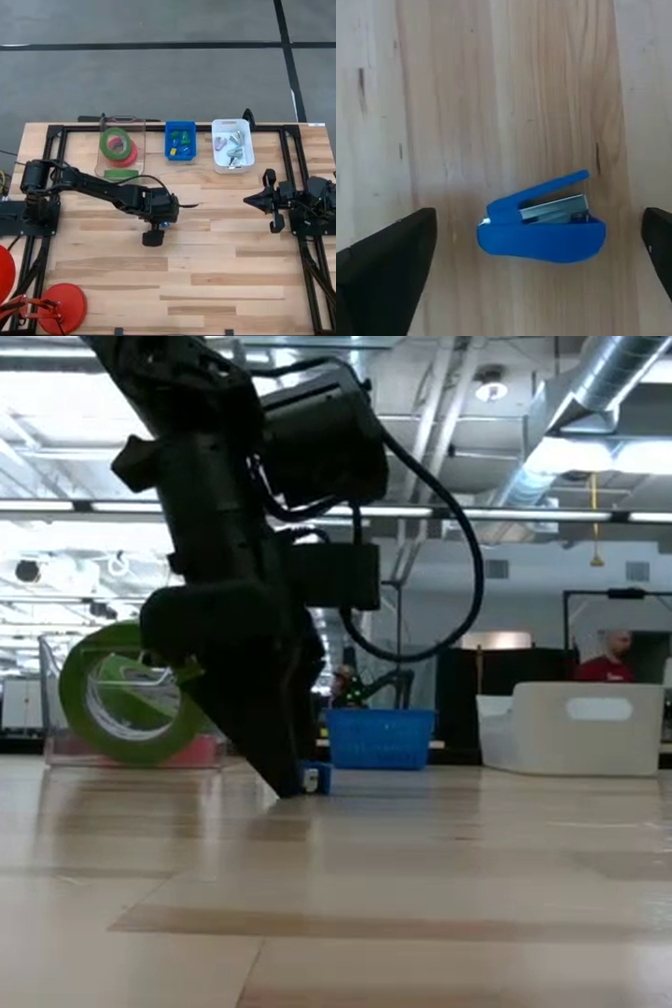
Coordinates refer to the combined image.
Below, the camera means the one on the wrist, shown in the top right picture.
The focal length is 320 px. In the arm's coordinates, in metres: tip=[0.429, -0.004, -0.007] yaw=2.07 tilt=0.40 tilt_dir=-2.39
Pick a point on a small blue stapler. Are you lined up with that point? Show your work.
Small blue stapler: pixel (541, 228)
Spot straight below the gripper: (542, 221)
Error right in the picture ≈ 0.000 m
Error up in the picture ≈ -0.001 m
Picture right, in the arm's axes = (cos(yaw), sin(yaw)) = (cos(2.07), sin(2.07)) = (-0.479, 0.878)
Picture up, in the arm's axes = (-sin(yaw), cos(yaw)) = (-0.878, -0.479)
Move = error right * picture right + error up * picture up = 0.000 * (-0.479, 0.878) + (-0.001) * (-0.878, -0.479) = (0.001, 0.000) m
Goal = tip + move = (0.429, -0.004) + (0.001, 0.000) = (0.430, -0.004) m
Length of the move = sqrt(0.001^2 + 0.000^2) = 0.001 m
Lined up (within 0.02 m)? 0.001 < 0.02, so yes
